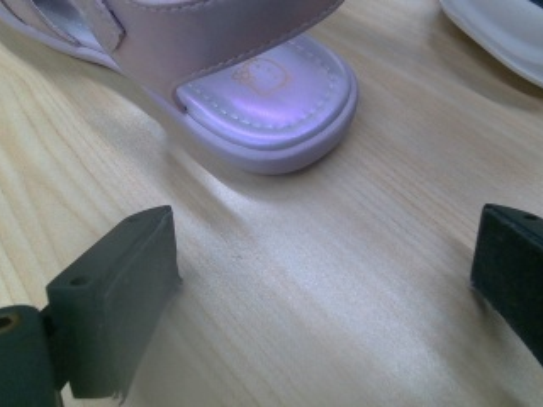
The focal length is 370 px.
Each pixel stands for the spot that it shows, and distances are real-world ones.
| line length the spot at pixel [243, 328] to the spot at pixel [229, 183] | 4 centimeters |
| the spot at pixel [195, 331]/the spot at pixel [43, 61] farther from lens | the spot at pixel [43, 61] |
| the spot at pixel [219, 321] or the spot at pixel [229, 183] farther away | the spot at pixel [229, 183] |
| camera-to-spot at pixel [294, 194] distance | 11 centimeters |
